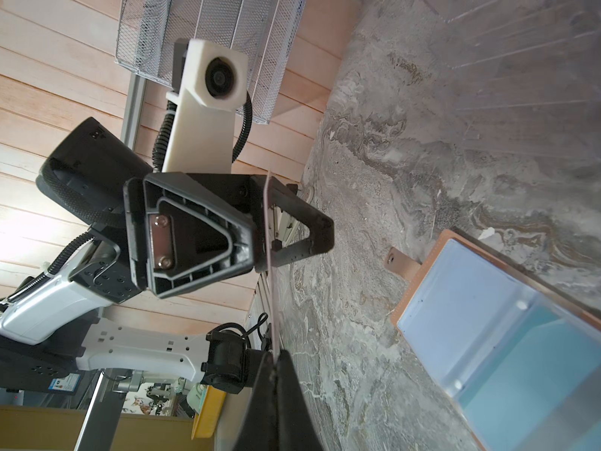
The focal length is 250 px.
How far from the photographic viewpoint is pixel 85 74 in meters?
0.51

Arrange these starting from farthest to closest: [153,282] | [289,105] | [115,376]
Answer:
[115,376], [289,105], [153,282]

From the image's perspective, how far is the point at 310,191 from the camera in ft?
1.85

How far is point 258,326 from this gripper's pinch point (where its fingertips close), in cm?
51.0

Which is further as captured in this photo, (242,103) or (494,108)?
(494,108)

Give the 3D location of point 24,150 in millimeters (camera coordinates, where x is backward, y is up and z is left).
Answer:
(-520, 165, 646)

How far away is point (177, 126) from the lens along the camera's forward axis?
0.498 ft

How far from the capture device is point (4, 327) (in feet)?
0.89

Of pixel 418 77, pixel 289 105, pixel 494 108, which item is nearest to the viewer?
pixel 494 108

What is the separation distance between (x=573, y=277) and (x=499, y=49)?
0.637 feet

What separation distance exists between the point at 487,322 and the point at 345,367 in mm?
188

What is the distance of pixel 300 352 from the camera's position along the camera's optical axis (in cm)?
43.8

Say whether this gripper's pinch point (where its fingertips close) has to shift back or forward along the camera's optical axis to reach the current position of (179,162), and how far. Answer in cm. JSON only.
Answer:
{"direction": "forward", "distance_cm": 6.5}

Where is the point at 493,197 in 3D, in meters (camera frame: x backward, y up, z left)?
(-0.220, 0.021, -0.153)

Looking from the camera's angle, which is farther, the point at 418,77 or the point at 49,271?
the point at 418,77

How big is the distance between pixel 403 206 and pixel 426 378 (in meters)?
0.16

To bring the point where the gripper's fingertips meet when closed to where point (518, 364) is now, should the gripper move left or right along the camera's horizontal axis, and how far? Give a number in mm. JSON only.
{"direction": "right", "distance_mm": 144}

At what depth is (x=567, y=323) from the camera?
15.8 centimetres

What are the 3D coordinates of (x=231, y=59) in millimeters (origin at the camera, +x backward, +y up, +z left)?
(-149, 95, 43)

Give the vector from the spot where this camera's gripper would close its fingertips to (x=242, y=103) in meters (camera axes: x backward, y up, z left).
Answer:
(-0.069, 0.125, 0.029)

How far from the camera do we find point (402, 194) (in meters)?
0.31

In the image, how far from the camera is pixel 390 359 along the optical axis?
0.27 meters

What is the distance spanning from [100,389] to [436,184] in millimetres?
1043

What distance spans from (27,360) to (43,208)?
44.4 centimetres

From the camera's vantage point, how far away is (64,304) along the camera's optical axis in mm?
253

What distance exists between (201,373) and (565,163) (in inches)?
19.09
